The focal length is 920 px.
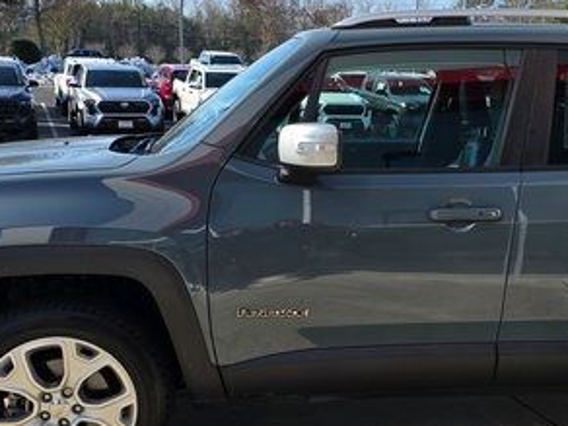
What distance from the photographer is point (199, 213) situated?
3248 millimetres

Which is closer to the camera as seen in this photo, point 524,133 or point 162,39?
point 524,133

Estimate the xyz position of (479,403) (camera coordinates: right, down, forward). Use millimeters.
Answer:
(928, 907, 4291)

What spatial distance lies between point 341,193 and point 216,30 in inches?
2892

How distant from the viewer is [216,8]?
77.8 metres

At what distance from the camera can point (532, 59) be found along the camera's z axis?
11.2 feet

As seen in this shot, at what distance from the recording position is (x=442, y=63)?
348cm

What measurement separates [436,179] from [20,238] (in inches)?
57.0

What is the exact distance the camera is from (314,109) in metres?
3.39

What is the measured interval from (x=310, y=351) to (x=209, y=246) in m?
0.52

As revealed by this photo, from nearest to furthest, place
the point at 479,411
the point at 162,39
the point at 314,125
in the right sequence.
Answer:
the point at 314,125
the point at 479,411
the point at 162,39

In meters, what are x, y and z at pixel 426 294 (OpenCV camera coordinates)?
(0.52, 0.30, 3.29)

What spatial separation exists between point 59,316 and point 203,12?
77.9 metres

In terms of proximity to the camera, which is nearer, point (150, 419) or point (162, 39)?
point (150, 419)

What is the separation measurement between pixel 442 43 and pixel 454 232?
28.7 inches

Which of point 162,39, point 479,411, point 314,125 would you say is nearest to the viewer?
point 314,125

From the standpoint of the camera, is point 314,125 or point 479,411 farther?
point 479,411

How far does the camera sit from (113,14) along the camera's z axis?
73.5m

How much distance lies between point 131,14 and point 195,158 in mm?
74144

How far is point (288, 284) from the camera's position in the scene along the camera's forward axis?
3.25m

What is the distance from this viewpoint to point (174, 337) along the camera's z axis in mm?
3313

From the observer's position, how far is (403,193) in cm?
327

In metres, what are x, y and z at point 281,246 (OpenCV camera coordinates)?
(-0.01, 0.12, 3.23)
